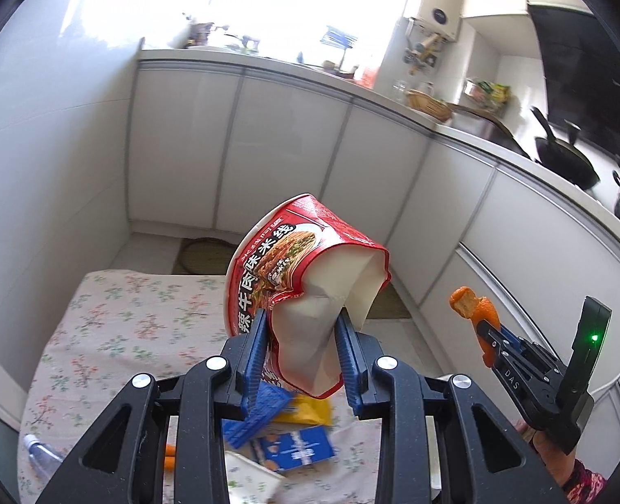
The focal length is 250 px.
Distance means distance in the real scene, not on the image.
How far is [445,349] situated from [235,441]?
0.777m

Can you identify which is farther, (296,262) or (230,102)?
(230,102)

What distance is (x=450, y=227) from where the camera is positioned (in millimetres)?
819

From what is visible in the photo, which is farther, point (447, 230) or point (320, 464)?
point (447, 230)

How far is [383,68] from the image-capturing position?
3.844ft

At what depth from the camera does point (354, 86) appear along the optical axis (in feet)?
2.475

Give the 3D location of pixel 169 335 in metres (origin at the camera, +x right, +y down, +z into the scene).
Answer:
(-0.231, 0.138, 0.354)

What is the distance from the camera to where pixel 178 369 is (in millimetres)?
316

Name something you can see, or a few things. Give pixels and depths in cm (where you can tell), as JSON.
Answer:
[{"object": "white cup", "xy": [246, 486]}, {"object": "crushed red noodle cup", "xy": [299, 265], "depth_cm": 11.0}, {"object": "yellow wrapper", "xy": [308, 410], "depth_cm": 31.8}, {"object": "floral tablecloth", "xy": [111, 327], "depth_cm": 31.9}]

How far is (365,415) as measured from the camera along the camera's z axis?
0.065 m

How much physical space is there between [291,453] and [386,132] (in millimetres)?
1024

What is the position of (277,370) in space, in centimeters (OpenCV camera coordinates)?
(-1.6, 5.8, 11.3)

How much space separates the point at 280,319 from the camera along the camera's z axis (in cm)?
10.6

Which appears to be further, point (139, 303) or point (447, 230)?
point (447, 230)

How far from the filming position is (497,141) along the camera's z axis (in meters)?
0.679

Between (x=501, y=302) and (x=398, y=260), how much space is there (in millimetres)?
557

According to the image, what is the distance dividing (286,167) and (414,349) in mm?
837

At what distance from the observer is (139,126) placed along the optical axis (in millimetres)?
672
